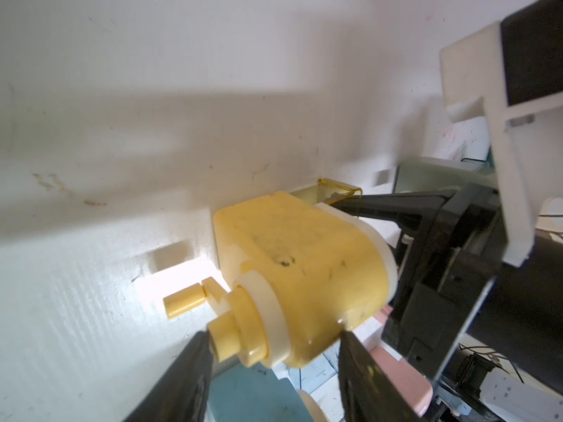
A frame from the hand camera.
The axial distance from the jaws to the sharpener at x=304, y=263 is 1.1 centimeters.
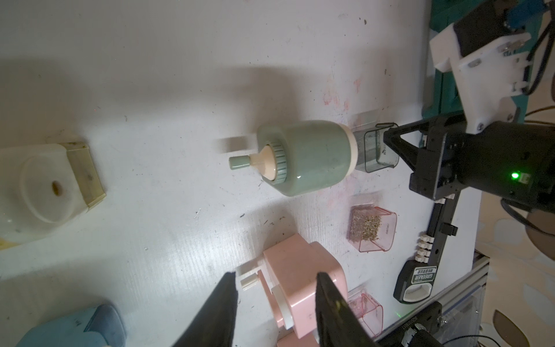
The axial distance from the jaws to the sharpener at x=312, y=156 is 7.1 centimeters.
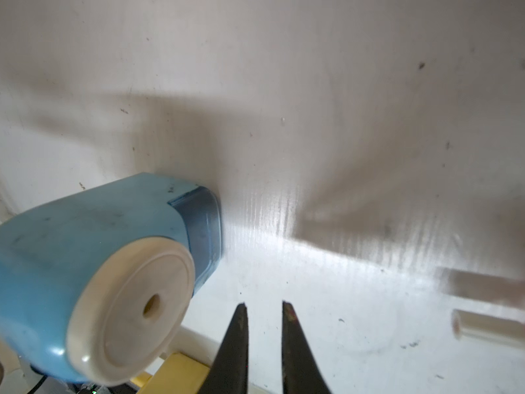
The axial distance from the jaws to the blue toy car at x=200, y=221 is 3.3 centimeters.
